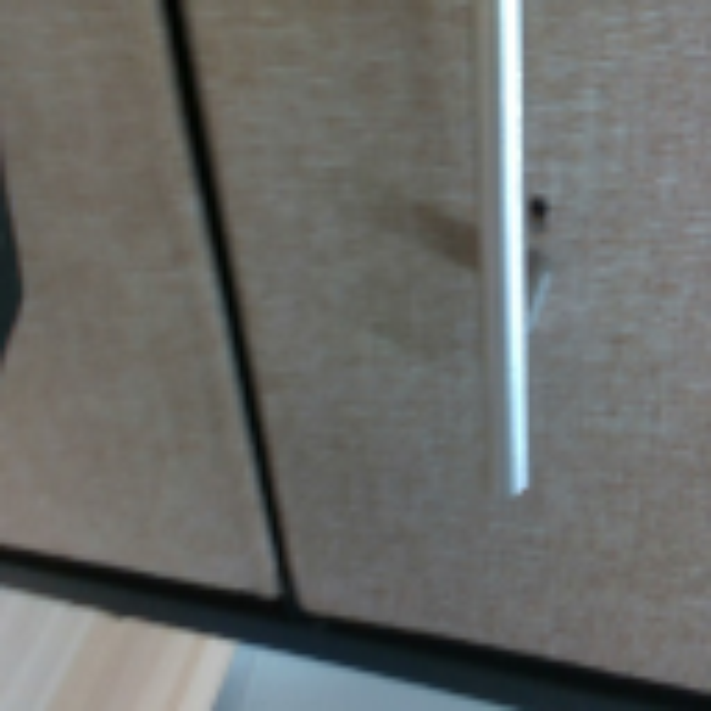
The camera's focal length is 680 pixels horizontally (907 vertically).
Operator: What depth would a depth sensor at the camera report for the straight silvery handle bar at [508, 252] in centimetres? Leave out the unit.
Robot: 17.6
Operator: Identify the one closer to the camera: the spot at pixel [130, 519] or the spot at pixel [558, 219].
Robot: spot at pixel [558, 219]
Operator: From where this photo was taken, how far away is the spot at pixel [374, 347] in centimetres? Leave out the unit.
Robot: 22.4
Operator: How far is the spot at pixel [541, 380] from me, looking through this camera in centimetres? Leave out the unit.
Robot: 20.7
